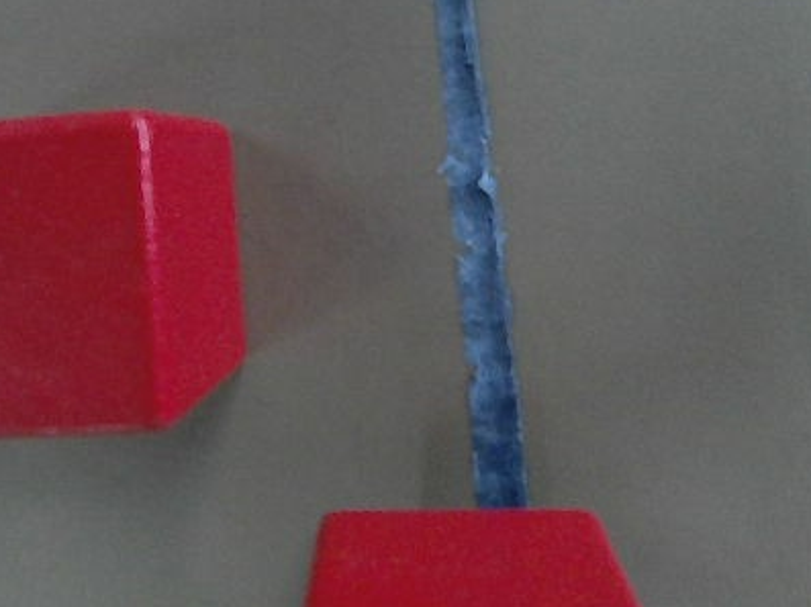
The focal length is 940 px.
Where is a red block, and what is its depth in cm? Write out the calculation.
Pixel: (48, 276)
Endpoints: (34, 119), (56, 431)
Size in pixels = sqrt((56 - 34)^2 + (431 - 119)^2) = 313 px
True size ≈ 4.7 cm
Distance from the camera = focal length * true size / size in pixels = 940 * 4.7 / 313 = 14.1 cm
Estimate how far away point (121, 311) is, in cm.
14.0
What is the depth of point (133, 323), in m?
0.140
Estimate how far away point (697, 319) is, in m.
0.181
